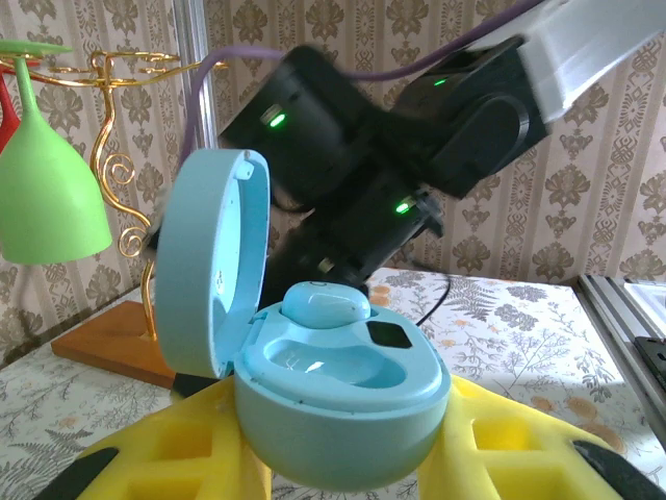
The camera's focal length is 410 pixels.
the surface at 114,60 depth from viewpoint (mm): 615
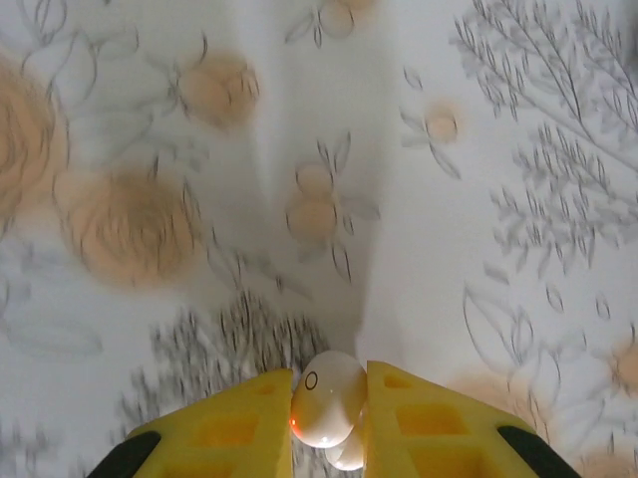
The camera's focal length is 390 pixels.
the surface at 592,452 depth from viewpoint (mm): 109
